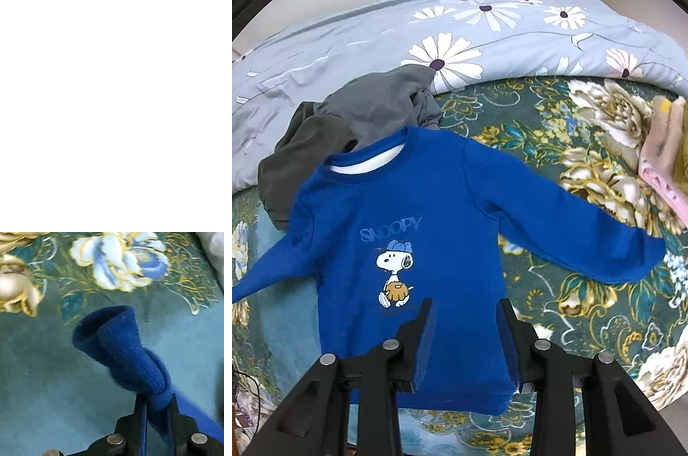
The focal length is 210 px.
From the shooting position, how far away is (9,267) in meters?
0.281

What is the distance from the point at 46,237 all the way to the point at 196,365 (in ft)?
1.126

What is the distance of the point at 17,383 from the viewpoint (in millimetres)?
229

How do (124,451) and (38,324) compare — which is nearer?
(124,451)

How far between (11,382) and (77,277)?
18.0 cm

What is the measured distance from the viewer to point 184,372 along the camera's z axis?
0.997 feet

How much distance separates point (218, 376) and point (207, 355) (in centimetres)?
4.4

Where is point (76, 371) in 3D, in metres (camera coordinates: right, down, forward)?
(-0.045, 0.035, 0.257)

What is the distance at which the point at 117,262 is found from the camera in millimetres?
335

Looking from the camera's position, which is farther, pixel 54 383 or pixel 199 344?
pixel 199 344

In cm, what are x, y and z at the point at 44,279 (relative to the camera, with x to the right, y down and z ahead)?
(-10.6, -9.6, 28.9)

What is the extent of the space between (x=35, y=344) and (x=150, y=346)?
0.533 ft

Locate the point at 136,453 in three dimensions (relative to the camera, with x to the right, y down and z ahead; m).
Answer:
(0.008, 0.041, 0.070)

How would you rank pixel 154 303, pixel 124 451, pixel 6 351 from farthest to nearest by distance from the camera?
pixel 154 303 → pixel 6 351 → pixel 124 451

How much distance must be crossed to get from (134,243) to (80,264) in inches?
4.88

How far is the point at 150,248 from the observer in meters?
0.370

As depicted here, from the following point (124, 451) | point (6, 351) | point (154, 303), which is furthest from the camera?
point (154, 303)

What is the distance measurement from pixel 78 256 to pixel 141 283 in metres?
0.117

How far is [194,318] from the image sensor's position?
1.140 feet

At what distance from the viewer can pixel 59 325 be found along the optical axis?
27.1 centimetres

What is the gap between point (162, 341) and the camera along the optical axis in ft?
1.015

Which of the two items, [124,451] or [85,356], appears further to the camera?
[85,356]

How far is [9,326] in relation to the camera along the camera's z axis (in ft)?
0.816
